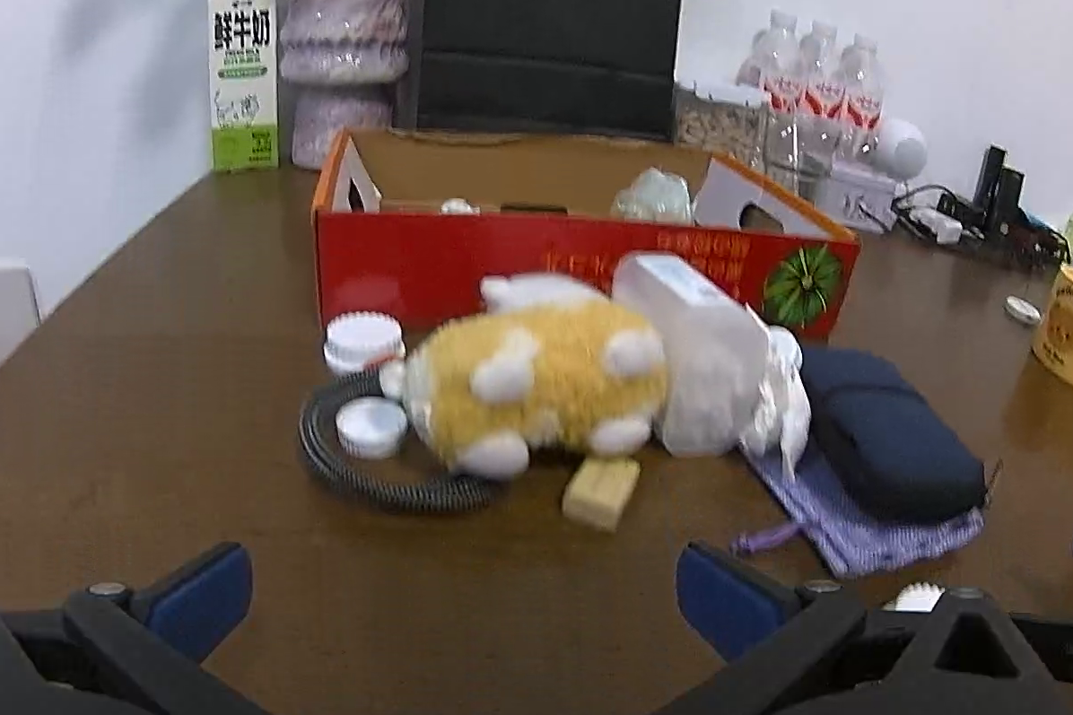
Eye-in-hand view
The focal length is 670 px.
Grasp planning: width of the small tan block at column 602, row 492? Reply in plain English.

The span of the small tan block at column 602, row 492 from edge to edge is 2.4 cm.

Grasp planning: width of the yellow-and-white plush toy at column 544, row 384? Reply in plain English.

The span of the yellow-and-white plush toy at column 544, row 384 from edge to edge is 9.3 cm.

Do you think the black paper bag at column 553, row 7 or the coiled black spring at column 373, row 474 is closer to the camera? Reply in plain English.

Of the black paper bag at column 553, row 7 and the coiled black spring at column 373, row 474, the shallower in depth is the coiled black spring.

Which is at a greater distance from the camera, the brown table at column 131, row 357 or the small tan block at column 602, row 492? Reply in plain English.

When the brown table at column 131, row 357 and the small tan block at column 602, row 492 are compared by camera distance, the farther is the brown table.

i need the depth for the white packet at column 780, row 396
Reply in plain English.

In this image, the depth of the white packet at column 780, row 396 is roughly 26.4 cm.

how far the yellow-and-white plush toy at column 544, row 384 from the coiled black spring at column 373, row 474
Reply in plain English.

The vector from the yellow-and-white plush toy at column 544, row 384 to the coiled black spring at column 373, row 474 has a length of 8.1 cm.

